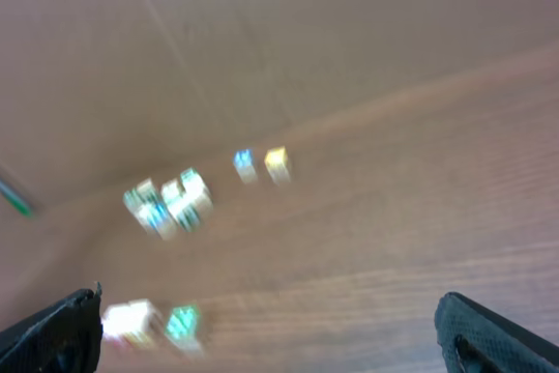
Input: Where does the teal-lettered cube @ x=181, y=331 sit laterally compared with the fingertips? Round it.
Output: Left 10 cm
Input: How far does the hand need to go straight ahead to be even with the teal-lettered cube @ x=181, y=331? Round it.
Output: 18 cm
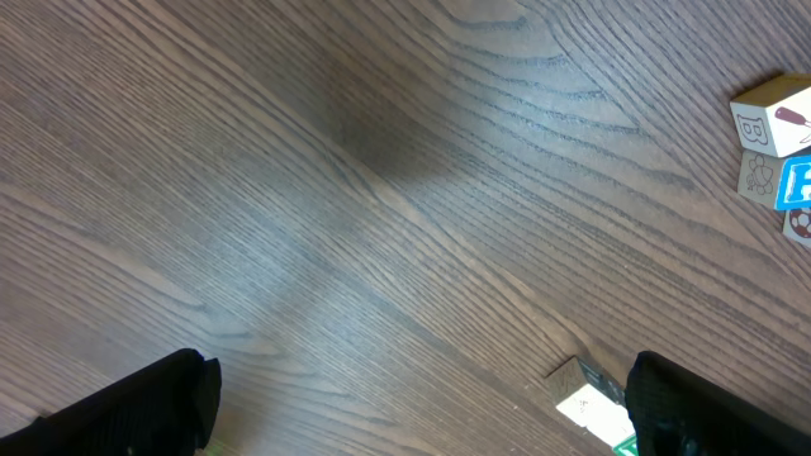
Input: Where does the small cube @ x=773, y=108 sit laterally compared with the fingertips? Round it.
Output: Right 19 cm
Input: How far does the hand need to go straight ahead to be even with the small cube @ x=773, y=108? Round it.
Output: 14 cm
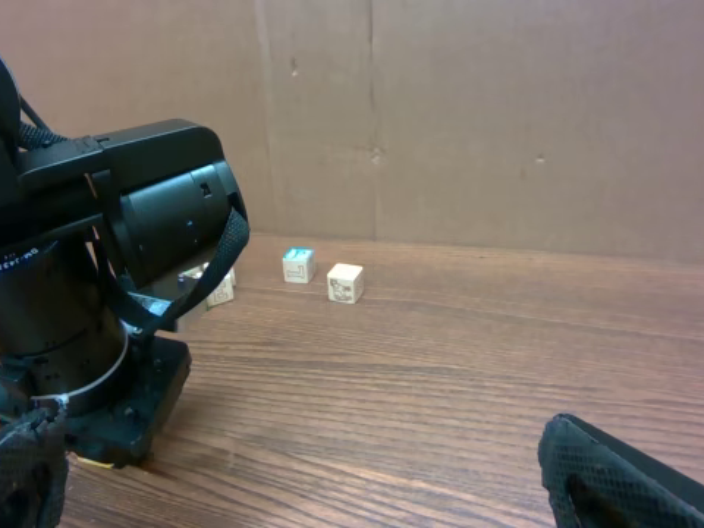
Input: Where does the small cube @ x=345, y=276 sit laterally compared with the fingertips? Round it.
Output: Right 3 cm
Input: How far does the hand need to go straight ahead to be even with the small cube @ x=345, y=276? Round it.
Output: 37 cm
